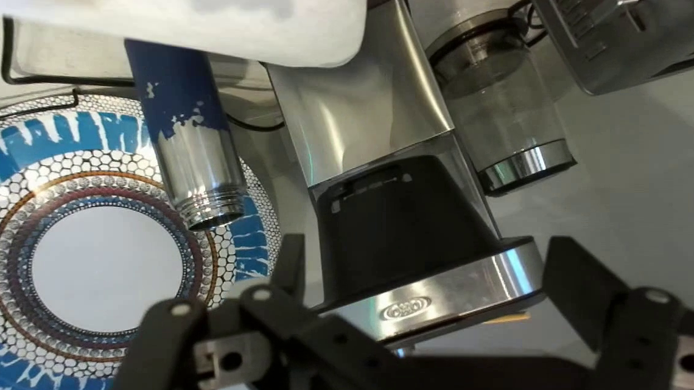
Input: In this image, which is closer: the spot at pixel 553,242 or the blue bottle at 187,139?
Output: The spot at pixel 553,242 is the nearer one.
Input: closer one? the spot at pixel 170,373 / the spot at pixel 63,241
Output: Going with the spot at pixel 170,373.
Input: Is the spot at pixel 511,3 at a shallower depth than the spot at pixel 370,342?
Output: no
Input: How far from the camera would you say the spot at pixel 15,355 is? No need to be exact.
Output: The camera is 527 millimetres from the spot at pixel 15,355.
